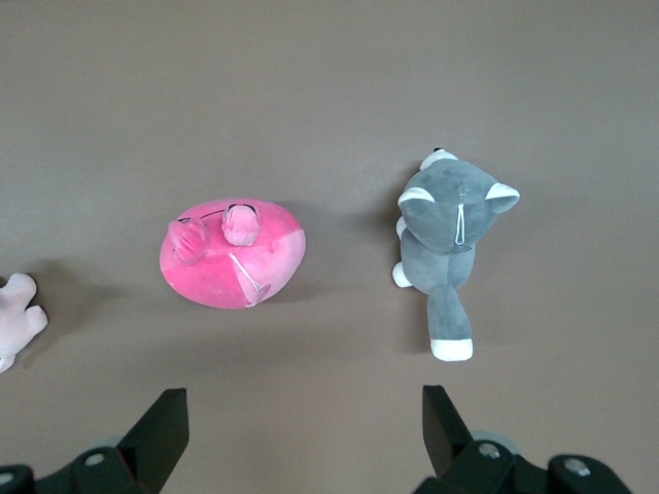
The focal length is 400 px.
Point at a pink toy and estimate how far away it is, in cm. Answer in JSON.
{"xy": [232, 252], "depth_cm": 45.8}
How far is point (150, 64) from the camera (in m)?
0.595
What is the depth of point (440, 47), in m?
0.593
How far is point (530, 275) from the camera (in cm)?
61.5
